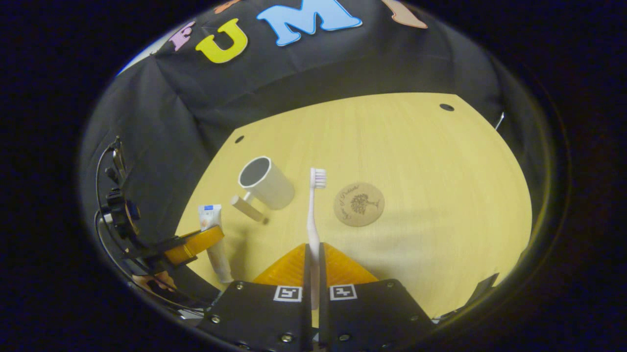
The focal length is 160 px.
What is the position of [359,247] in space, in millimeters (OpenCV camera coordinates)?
(66, 109, 201)

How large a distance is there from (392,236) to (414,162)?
0.545 feet

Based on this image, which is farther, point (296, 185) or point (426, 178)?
point (296, 185)

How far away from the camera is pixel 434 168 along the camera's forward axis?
23.3cm

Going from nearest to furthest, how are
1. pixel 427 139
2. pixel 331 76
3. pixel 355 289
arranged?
pixel 355 289, pixel 427 139, pixel 331 76

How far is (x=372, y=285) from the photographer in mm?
64

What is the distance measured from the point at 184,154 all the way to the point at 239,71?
62.2 cm

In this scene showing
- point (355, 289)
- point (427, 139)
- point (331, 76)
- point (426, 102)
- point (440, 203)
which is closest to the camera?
point (355, 289)

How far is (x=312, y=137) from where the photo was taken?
0.41m

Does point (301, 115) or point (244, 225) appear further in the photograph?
point (301, 115)

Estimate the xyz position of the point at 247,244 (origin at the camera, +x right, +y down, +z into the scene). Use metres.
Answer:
(-0.130, 0.142, 0.263)

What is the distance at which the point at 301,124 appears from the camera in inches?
19.30

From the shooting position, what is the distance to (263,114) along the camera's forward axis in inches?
26.38

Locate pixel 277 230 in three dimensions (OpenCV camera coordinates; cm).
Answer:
(-6.4, 10.2, 26.3)

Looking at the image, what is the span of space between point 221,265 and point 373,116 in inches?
20.68

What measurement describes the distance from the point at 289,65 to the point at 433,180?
626 millimetres

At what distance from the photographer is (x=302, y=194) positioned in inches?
11.69

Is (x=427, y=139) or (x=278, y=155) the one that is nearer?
(x=427, y=139)

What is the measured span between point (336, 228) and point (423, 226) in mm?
136

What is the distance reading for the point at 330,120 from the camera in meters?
0.45

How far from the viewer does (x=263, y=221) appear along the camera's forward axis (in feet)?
0.94

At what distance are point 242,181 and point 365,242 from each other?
222mm

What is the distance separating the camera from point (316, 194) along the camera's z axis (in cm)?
28.8
